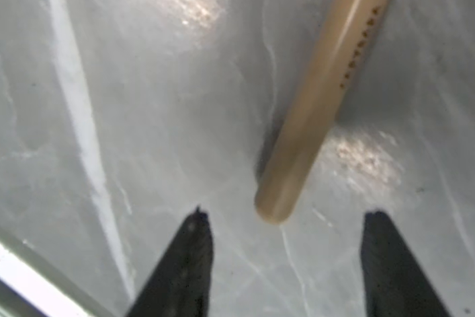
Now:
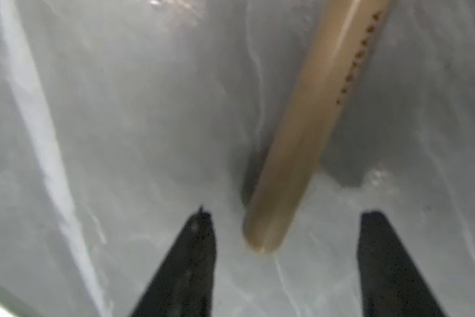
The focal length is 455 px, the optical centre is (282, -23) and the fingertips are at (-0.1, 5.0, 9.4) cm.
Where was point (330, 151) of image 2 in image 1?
[334, 134]
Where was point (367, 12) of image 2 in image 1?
[367, 7]
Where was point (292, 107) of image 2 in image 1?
[301, 92]
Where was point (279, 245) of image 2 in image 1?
[286, 219]
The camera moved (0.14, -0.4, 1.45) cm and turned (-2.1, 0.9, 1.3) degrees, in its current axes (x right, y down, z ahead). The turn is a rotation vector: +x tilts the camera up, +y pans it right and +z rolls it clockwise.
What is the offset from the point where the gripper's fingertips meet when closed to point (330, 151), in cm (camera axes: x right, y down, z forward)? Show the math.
Match in image 1: (334, 134)
Lens distortion: small
Corrected for the turn = (334, 134) rotated by (2.1, -0.9, -1.3) degrees = (330, 114)
Shift in y = 114 - 151 = -37 px
Pixels from centre = 114 - (-23) = 137 px
Depth = (focal length * move down - pixels from centre * move ahead) / shift = (455 * (-0.4) - 137 * 1.45) / (-37) = (-182 - 198.65) / (-37) = -380.65 / (-37) = 10.3 cm
Right of the camera ~ 1.1 cm
Down from the camera ~ 3.7 cm
From the fingertips = (right, down, depth) - fingertips = (1.1, 3.7, 10.3) - (-0.1, 5.0, 9.4) = (1.2, -1.3, 0.9) cm
Would closing now pinch that exact spot? maybe
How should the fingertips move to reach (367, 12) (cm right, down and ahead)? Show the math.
Match in image 1: (367, 7)
Lens distortion: small
Corrected for the turn = (367, 7) rotated by (2.1, -0.9, -1.3) degrees = (360, -12)
Shift in y = -12 - 12 = -24 px
Pixels from centre = -12 - (-23) = 11 px
Depth = (focal length * move down - pixels from centre * move ahead) / shift = (455 * (-0.4) - 11 * 1.45) / (-24) = (-182 - 15.95) / (-24) = -197.95 / (-24) = 8.2 cm
Right of the camera = (x - centre x) * depth / focal length = (367 - 282) * 8.2 / 455 = 1.5 cm
Down from the camera = (y - centre y) * depth / focal length = (12 - (-23)) * 8.2 / 455 = 0.6 cm
From the fingertips = (right, down, depth) - fingertips = (1.5, 0.6, 8.2) - (-0.1, 5.0, 9.4) = (1.6, -4.4, -1.2) cm
Would closing now pinch that exact spot? no
